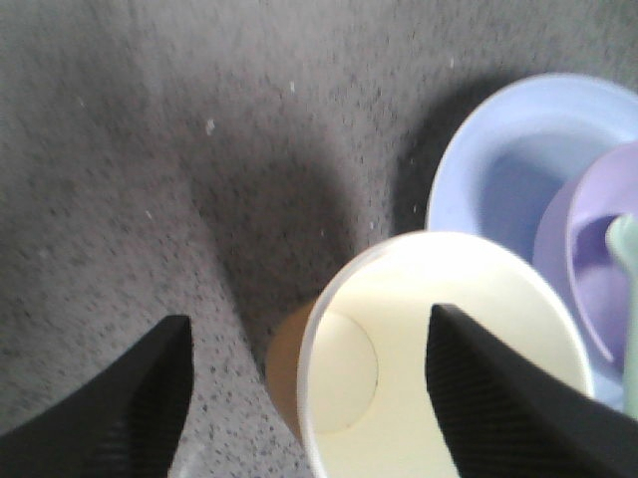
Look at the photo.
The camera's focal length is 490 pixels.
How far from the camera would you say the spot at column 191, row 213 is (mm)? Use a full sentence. From the lens, the spot at column 191, row 213 is about 253 mm away.
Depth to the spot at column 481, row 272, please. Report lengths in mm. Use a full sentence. The spot at column 481, row 272 appears at a camera distance of 163 mm.
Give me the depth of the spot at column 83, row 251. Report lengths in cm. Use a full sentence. The z-distance from the camera to the spot at column 83, row 251 is 23.6 cm.
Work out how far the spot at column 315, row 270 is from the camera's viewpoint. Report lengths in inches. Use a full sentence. The camera is separated from the spot at column 315, row 270 by 10.2 in.
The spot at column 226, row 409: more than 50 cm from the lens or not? no
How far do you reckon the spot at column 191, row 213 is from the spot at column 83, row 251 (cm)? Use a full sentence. The distance separating the spot at column 191, row 213 and the spot at column 83, row 251 is roughly 5.3 cm.
